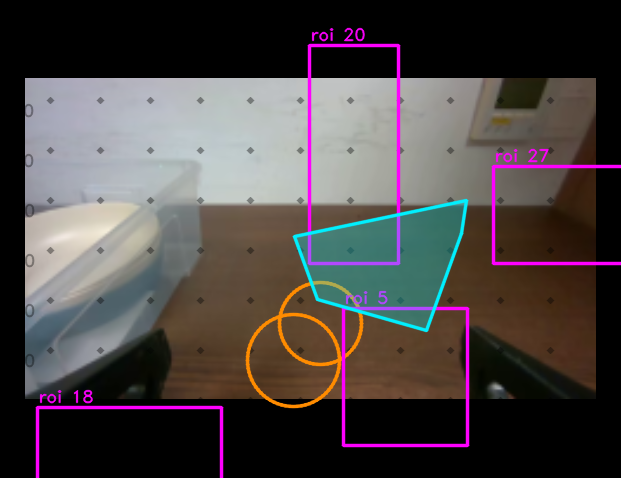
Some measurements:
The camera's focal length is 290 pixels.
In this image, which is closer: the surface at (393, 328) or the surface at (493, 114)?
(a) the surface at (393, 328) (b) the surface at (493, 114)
(a) the surface at (393, 328)
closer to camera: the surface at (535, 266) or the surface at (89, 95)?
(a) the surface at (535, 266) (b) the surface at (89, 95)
(a) the surface at (535, 266)
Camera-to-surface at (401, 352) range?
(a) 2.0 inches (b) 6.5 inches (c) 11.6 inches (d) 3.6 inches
(c) 11.6 inches
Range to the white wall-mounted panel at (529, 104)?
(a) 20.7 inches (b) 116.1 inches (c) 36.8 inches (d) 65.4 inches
(a) 20.7 inches
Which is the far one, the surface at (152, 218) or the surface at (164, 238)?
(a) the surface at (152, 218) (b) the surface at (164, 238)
(b) the surface at (164, 238)
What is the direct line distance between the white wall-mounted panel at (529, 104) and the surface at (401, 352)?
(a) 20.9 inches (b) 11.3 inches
(a) 20.9 inches
